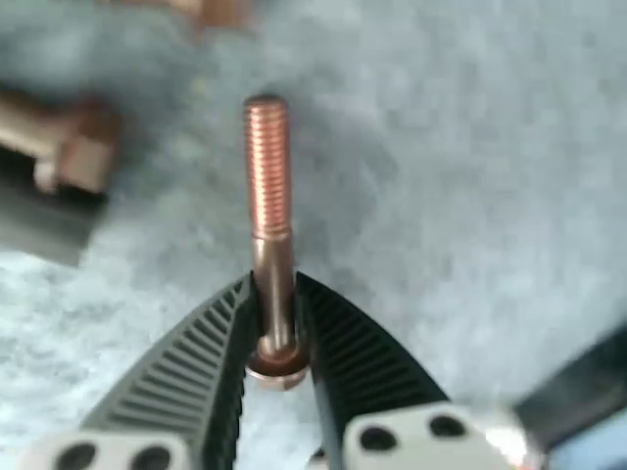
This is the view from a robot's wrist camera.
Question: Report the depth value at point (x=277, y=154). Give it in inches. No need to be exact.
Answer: Its depth is about 4 in.

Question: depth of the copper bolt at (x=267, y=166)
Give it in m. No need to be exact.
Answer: Roughly 0.10 m.

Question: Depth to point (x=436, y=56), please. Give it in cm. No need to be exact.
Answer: Somewhere near 9 cm.

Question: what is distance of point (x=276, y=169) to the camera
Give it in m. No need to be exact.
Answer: Close to 0.10 m.

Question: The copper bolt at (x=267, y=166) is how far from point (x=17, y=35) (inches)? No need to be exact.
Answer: My estimate is 2 in.

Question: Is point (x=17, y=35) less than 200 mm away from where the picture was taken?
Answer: Yes.

